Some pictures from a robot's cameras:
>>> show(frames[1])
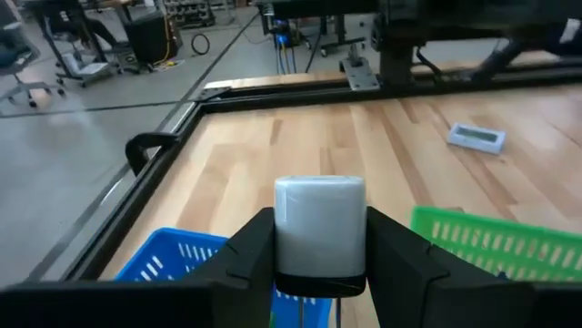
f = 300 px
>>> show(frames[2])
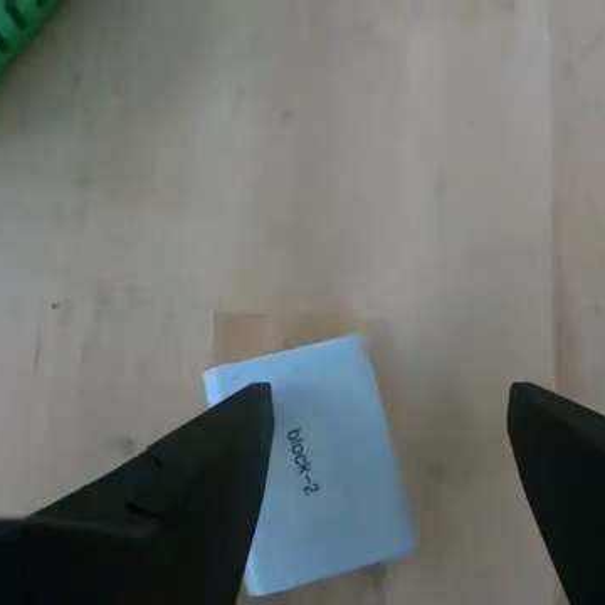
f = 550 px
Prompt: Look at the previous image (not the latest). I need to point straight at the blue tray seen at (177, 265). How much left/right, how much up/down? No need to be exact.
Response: 11 centimetres to the left and 10 centimetres down

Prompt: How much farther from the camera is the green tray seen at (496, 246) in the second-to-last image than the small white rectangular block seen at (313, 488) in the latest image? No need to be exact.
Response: 11 centimetres

